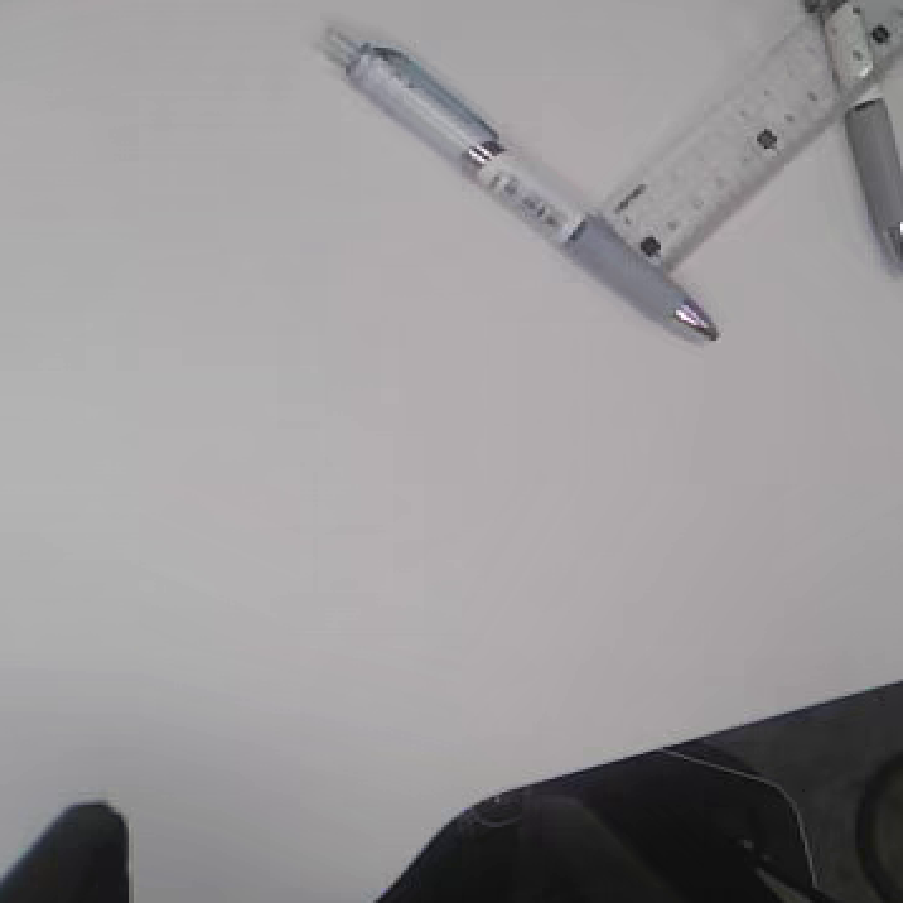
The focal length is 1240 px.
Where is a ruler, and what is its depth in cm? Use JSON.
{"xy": [790, 99], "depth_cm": 39.2}
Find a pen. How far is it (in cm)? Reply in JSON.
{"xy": [387, 76], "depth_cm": 36.9}
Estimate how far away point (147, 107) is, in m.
0.365
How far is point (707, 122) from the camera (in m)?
0.391
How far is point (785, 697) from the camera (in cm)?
38.9
